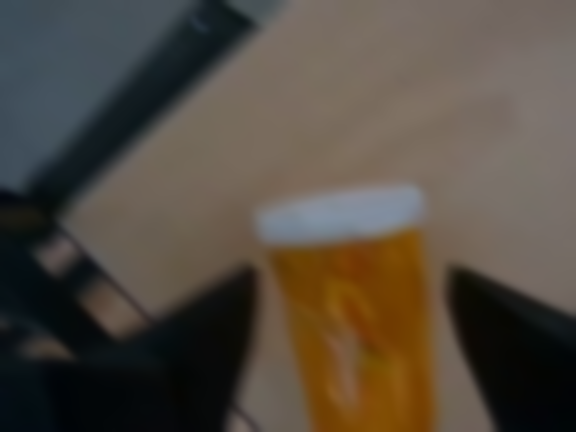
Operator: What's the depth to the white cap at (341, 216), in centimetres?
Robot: 11 cm.
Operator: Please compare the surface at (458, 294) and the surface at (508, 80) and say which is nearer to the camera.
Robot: The surface at (458, 294).
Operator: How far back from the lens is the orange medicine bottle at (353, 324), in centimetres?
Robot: 11 cm.
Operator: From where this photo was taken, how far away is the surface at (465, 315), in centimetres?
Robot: 9 cm.
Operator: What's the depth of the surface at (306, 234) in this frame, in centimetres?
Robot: 11 cm.
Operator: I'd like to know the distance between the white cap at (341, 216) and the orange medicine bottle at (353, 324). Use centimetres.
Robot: 3 cm.
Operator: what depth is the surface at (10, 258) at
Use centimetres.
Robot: 10 cm.
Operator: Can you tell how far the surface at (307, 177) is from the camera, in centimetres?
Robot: 13 cm.
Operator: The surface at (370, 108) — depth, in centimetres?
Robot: 12 cm.
